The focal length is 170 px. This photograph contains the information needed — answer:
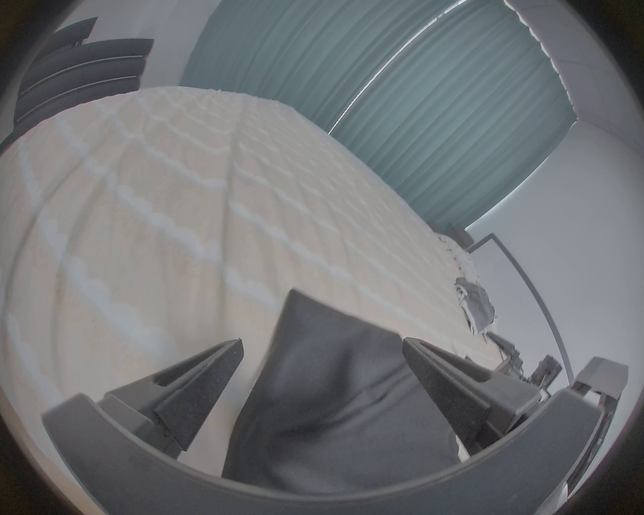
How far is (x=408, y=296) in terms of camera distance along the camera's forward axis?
31.8 cm

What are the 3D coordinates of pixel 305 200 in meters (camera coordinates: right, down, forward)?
(-0.026, -0.093, 0.275)

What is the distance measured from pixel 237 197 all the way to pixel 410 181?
1669 mm

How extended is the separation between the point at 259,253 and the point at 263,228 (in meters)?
0.035

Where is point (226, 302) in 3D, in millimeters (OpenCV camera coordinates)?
(-70, 33, 116)

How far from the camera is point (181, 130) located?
0.180 m

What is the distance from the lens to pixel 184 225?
0.124 metres

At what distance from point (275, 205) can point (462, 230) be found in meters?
2.073

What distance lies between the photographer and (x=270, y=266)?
0.534 ft

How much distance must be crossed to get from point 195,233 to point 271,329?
103 mm

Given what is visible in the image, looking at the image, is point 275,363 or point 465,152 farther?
point 465,152

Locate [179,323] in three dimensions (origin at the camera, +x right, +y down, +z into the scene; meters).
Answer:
(-0.091, 0.042, 0.088)

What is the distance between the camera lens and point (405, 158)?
4.252ft

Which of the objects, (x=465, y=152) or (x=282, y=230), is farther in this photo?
(x=465, y=152)

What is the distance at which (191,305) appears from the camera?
0.325 ft

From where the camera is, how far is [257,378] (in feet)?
0.330

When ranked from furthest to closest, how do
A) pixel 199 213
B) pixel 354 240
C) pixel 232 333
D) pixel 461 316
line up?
pixel 461 316, pixel 354 240, pixel 199 213, pixel 232 333

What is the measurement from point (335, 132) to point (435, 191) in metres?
1.073

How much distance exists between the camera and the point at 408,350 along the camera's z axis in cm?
8.2

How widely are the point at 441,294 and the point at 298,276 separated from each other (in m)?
0.515

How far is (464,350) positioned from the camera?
376 mm

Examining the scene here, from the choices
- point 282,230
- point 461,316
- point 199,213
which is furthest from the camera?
point 461,316
